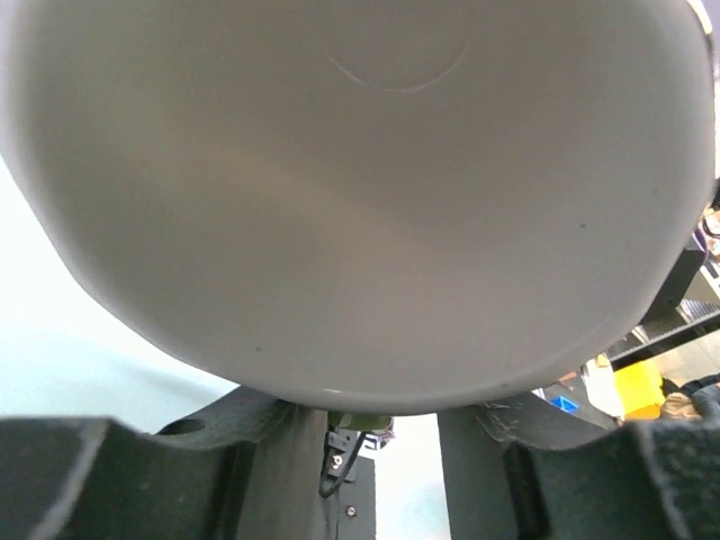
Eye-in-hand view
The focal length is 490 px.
Question: Depth reading at pixel <511, 423>? (in centimeters) Digits only.
Answer: 7.2

Question: Depth reading at pixel <316, 47>? (in centimeters) Digits only.
Answer: 7.7

Question: Depth reading at pixel <613, 93>? (in centimeters) Digits only.
Answer: 6.8

Question: Depth reading at pixel <537, 421>? (in centimeters) Digits only.
Answer: 7.3

Question: Depth reading at pixel <302, 478>? (in centimeters) Digits only.
Answer: 9.4

Question: Depth reading at pixel <494, 498>? (in centimeters) Digits only.
Answer: 6.4

Question: I'd like to know the distance between pixel <613, 93> and pixel <232, 213>. (in centimeters) Digits only.
Answer: 6.2

Question: Depth reading at pixel <232, 213>? (in centimeters) Digits only.
Answer: 8.2

